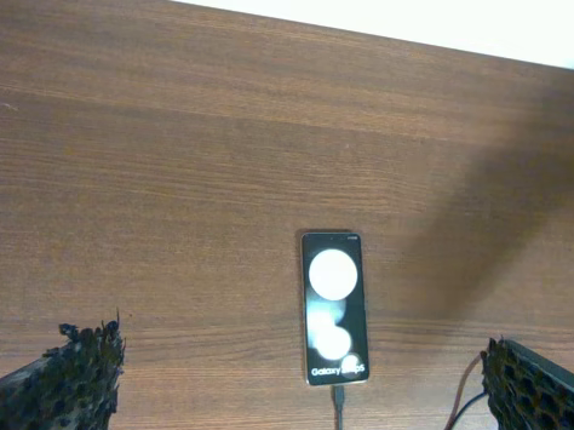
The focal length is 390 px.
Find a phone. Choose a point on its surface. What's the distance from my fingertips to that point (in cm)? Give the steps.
Where the fingertips would meet: at (306, 357), depth ≈ 9.5 cm
Phone: at (332, 271), depth ≈ 44.9 cm
Ahead = object depth − fingertip depth = 44.9 − 9.5 = 35.4 cm
Right of the fingertips ≈ 2.6 cm
Down from the fingertips ≈ 2.7 cm
Straight-line distance = √(ahead² + right² + down²) = √(35.4² + 2.6² + 2.7²) = 35.6 cm
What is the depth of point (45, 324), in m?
0.38
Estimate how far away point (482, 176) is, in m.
0.53
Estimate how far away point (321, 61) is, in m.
0.52
